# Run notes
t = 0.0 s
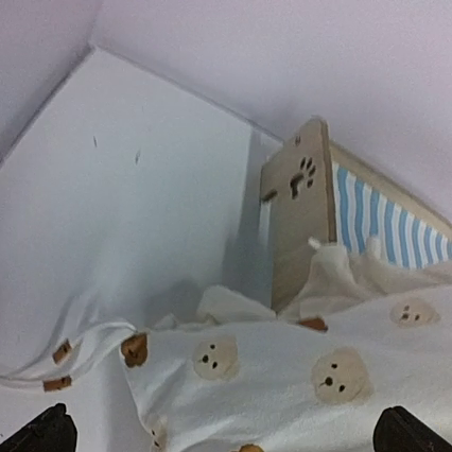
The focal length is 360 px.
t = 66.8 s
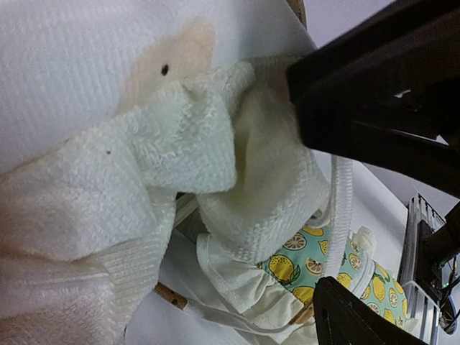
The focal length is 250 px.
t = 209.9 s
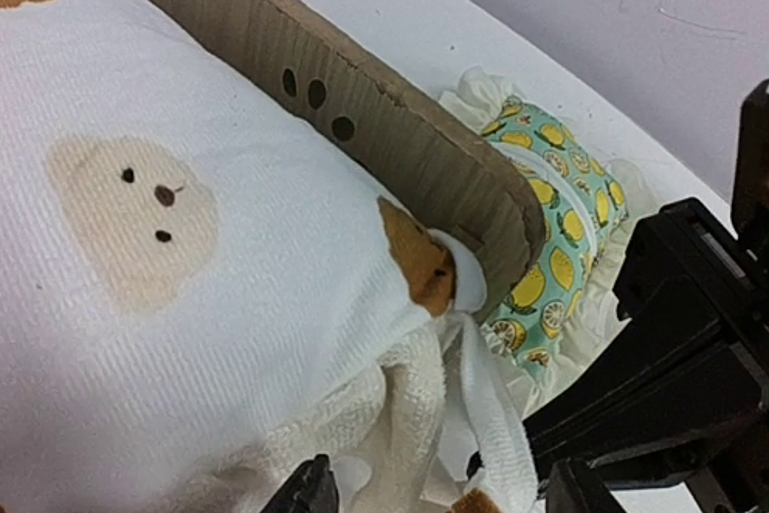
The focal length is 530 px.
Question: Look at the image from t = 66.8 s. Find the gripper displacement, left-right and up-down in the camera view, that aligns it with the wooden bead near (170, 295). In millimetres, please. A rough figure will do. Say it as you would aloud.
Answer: left forty-two millimetres and down seventy-eight millimetres

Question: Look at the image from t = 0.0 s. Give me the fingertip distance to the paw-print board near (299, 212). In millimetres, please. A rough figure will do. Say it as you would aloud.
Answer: three hundred sixty-three millimetres

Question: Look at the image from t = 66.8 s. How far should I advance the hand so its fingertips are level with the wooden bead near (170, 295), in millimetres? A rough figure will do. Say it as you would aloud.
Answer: fifty-three millimetres

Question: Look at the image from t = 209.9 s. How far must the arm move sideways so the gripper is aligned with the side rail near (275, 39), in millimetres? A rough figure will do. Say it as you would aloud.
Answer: left seventy millimetres

